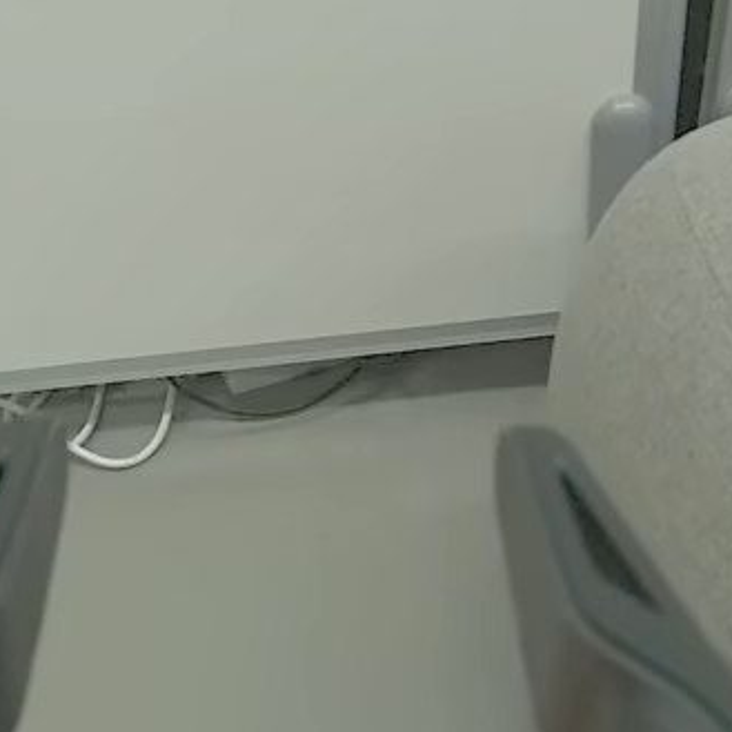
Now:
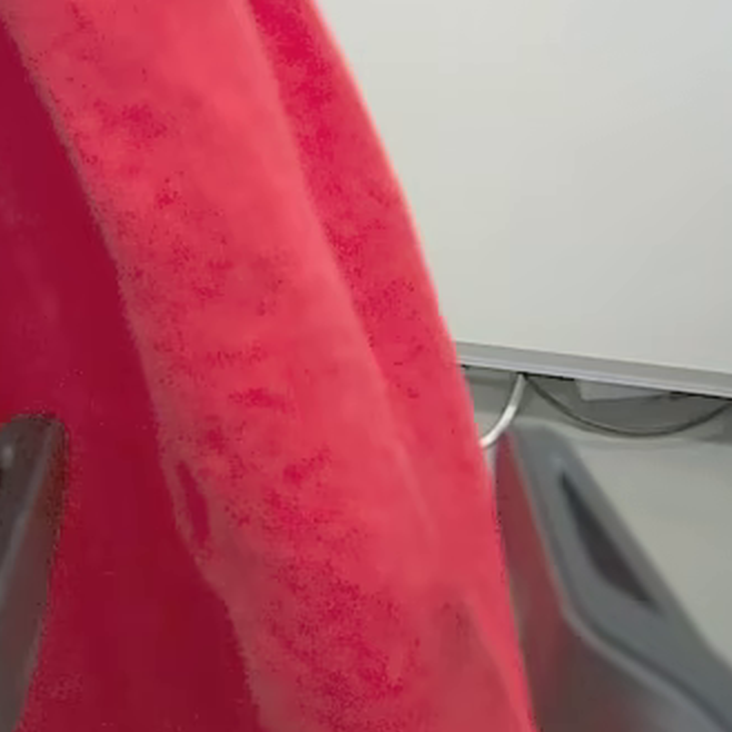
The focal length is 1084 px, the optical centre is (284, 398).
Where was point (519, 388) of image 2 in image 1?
[171, 396]
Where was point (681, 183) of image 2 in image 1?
[247, 170]
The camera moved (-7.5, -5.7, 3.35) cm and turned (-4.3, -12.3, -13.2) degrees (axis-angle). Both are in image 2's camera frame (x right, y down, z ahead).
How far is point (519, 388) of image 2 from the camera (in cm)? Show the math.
In image 1: (171, 396)
Lens distortion: small
Without the rotation = (171, 396) rotated by (4.3, 12.3, 13.2) degrees = (416, 316)
Parallax in x = 416 - 519 = -103 px
Pixels from centre = 416 - 284 = 132 px
Depth = (focal length * move right - pixels from centre * move ahead) / parallax = (1084 * (-7.5) - 132 * 3.35) / (-103) = (-8130 - 442.2) / (-103) = -8572.2 / (-103) = 83.2 cm
